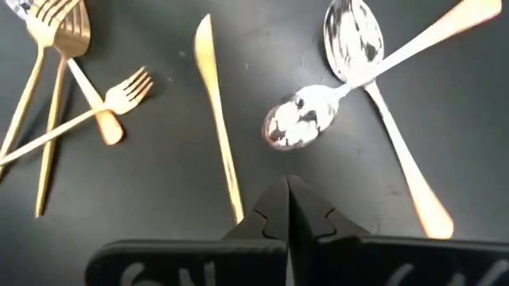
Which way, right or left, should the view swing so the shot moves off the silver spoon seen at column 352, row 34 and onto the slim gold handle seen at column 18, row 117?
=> Left.
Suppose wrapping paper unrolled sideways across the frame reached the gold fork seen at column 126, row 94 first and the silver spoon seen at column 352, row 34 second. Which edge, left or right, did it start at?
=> Left.
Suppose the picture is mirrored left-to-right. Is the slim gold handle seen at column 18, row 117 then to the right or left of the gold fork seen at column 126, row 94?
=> Right.
